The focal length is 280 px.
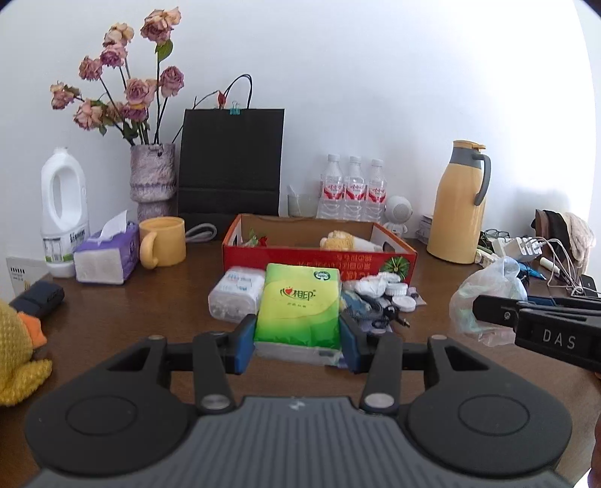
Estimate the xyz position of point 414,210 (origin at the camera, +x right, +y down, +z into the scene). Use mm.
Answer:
(363, -127, 826)

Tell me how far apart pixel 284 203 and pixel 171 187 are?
31.3 centimetres

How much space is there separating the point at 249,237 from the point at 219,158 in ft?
0.668

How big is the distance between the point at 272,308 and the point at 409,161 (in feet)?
2.542

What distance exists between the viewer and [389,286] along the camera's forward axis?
1.484ft

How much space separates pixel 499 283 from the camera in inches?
6.75

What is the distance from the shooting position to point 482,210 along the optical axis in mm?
599

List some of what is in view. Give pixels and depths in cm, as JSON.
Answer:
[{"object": "wooden table", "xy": [131, 311], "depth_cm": 34.4}, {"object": "green tissue pack", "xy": [298, 306], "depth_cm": 15.6}]

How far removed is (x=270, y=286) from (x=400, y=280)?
14.49 inches

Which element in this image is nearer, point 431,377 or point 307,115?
point 431,377

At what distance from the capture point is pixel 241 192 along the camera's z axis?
658 mm

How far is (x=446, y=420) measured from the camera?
47mm

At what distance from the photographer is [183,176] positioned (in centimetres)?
63.3

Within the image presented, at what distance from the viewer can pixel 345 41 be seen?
2.101 feet

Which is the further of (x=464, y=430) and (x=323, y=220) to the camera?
(x=323, y=220)

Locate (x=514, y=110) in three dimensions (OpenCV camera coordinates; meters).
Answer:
(0.812, -0.529, 0.723)

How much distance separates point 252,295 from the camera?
0.348m
